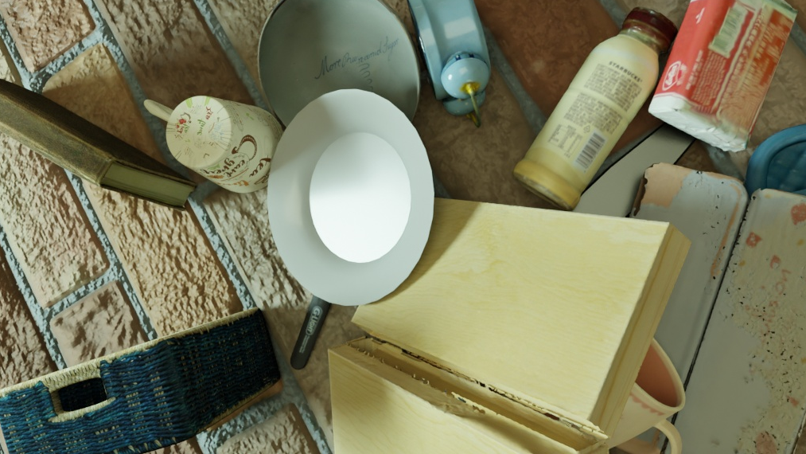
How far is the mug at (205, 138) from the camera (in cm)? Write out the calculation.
Endpoints: (143, 102), (277, 143)
True span ≈ 12.1 cm
Apparent span = sqrt((277 - 143)^2 + (143 - 102)^2) = 140 px
Focal length ≈ 730 px
Depth = focal length * true span / apparent span = 730 * 12.1 / 140 = 63.1 cm
